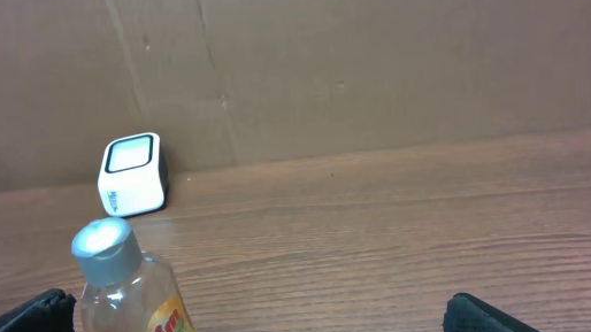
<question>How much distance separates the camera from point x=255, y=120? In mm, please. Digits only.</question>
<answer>618</answer>
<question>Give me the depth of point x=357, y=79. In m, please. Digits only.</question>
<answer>0.578</answer>
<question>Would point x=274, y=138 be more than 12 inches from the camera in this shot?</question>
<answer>yes</answer>
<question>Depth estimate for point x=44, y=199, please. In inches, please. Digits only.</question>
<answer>25.5</answer>
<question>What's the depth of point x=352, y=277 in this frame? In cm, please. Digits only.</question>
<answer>36.5</answer>
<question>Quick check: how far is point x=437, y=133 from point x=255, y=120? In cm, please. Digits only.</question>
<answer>29.0</answer>
